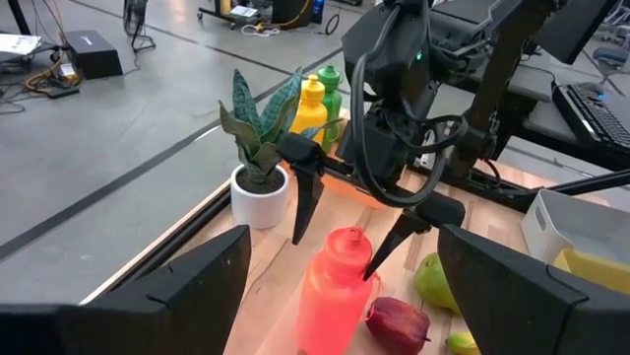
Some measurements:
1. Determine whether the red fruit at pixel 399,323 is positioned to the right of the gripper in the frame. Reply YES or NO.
YES
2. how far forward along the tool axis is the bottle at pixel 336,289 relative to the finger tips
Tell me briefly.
The bottle at pixel 336,289 is 15.1 cm ahead.
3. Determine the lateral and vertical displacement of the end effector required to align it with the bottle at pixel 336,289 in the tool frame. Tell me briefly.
Shift 0.7 cm right and 14.3 cm down.
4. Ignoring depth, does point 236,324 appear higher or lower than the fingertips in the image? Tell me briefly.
In the image, point 236,324 appears lower than the fingertips.
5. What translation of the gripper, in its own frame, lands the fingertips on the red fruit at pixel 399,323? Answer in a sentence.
The gripper should go 8.8 cm right, 24.0 cm down and 20.7 cm forward.
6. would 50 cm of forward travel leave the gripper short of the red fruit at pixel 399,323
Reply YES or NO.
NO
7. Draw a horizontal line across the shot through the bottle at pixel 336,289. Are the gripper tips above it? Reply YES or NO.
YES.
